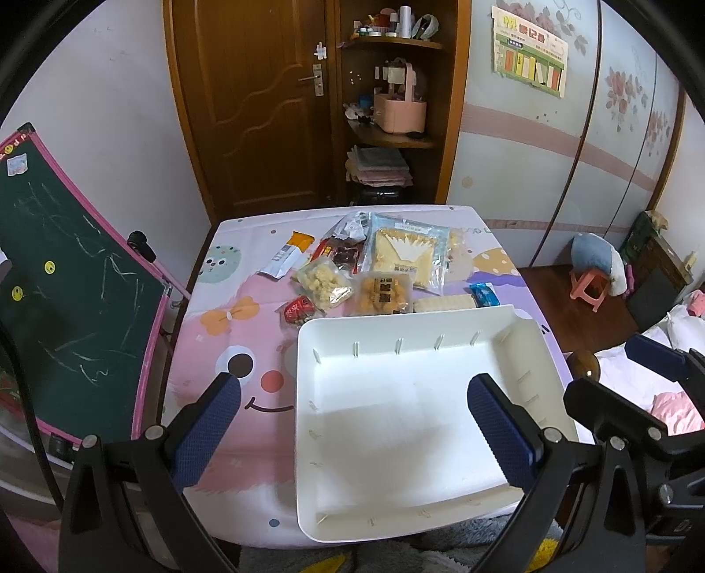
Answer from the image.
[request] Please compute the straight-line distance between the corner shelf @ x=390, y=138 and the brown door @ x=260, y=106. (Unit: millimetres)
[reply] 793
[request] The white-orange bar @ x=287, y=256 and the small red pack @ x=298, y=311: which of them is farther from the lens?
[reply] white-orange bar
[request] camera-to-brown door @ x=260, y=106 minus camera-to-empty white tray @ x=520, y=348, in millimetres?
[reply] 799
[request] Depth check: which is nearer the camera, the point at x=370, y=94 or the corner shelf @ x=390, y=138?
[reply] corner shelf @ x=390, y=138
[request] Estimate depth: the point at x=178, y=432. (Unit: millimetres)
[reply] 64
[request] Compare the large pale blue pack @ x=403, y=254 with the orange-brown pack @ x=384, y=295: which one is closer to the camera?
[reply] orange-brown pack
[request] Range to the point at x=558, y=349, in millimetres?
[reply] 372
